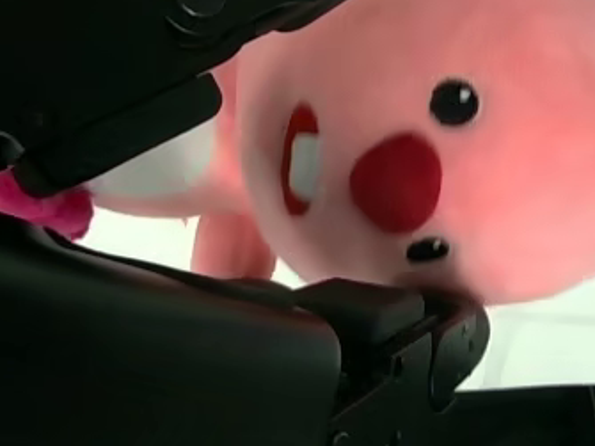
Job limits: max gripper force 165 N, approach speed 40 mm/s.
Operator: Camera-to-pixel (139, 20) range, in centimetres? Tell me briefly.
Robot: Roughly 8.1 cm.
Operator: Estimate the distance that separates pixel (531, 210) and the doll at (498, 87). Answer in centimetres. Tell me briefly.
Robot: That's roughly 3.0 cm.
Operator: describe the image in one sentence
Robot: A wrist camera view shows a pink plush character with a red nose lying sideways on a white surface, with black gripper parts in the foreground.
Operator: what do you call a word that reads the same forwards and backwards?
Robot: It's called a palindrome.
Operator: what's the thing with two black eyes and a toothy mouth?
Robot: It's a pink stuffed toy.
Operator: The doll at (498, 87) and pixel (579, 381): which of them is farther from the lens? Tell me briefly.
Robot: Pixel (579, 381) is farther.
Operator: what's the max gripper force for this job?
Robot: The max gripper force is 165 N.
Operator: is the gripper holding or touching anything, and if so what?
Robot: looks like something fuzzy and magenta
